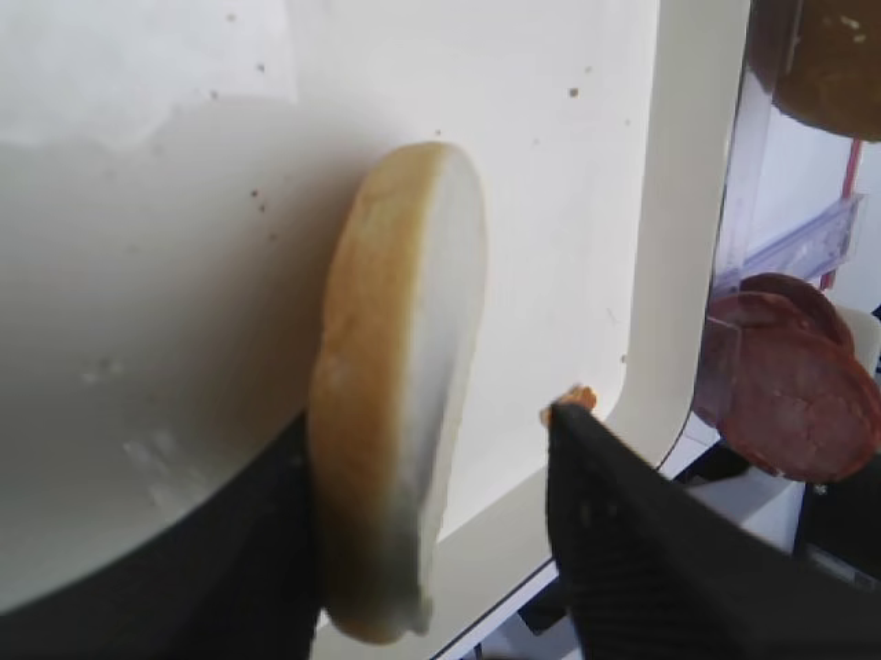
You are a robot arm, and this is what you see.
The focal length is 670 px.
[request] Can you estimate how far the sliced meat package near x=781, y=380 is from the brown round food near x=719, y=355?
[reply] 0.022 m
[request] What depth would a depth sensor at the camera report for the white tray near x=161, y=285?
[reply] 0.129 m
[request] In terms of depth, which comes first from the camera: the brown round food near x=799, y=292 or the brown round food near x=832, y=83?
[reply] the brown round food near x=832, y=83
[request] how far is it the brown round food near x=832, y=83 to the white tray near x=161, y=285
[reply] 0.189 m
